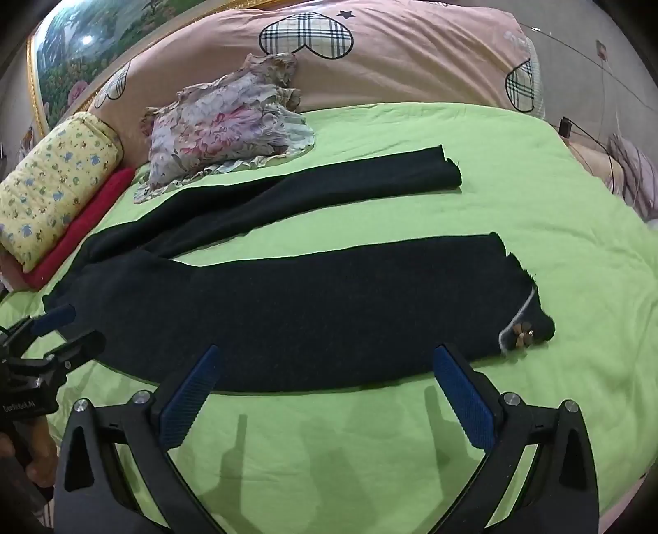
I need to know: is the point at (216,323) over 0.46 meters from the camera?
no
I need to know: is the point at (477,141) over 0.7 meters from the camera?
no
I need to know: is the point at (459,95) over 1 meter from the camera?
no
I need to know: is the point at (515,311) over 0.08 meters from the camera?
yes
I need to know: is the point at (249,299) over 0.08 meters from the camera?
yes
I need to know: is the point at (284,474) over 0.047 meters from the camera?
yes
